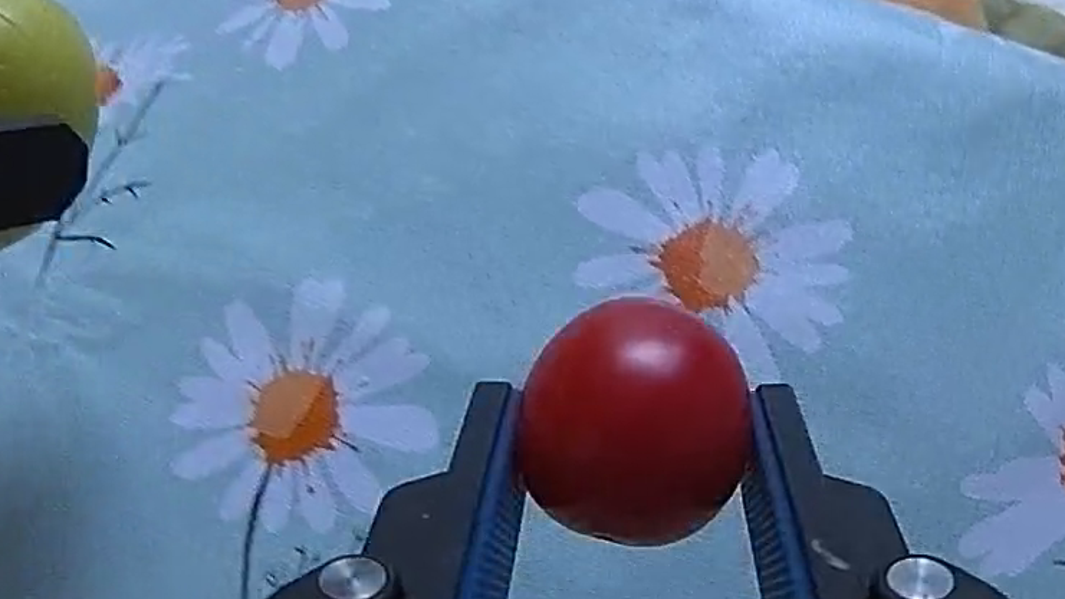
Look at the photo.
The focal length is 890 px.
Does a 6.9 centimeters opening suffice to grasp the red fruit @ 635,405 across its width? yep
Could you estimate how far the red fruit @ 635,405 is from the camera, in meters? 0.104 meters
